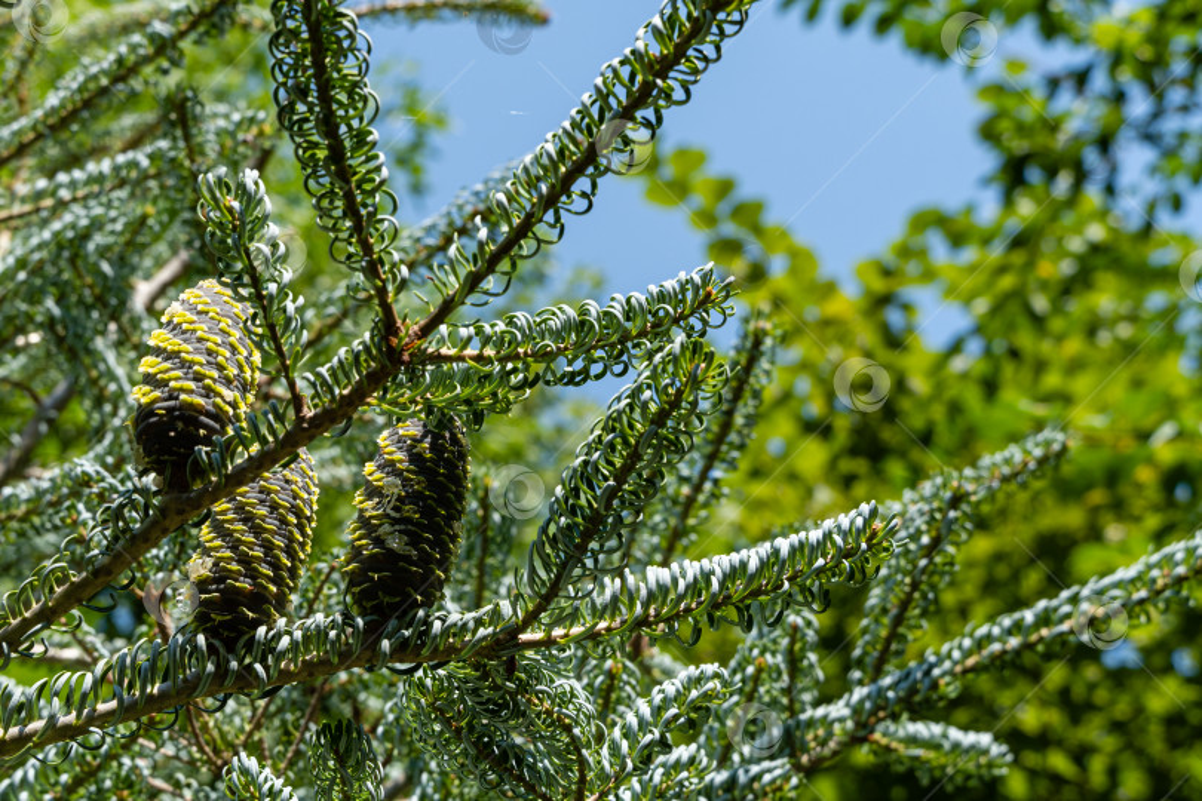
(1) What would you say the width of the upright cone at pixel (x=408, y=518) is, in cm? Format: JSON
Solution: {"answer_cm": 2.9}
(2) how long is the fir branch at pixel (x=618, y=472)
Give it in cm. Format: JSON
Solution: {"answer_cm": 8.8}
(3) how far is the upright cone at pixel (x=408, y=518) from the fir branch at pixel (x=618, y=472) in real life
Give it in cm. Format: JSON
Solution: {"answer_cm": 6.1}
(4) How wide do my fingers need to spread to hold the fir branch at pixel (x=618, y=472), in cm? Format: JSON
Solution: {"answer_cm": 2.2}
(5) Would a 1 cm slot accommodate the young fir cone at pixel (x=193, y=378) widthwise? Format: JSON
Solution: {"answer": false}
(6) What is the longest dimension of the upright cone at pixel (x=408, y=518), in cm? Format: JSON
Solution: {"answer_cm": 5.6}
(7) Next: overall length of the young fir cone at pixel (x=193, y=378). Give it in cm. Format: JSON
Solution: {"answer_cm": 5.1}
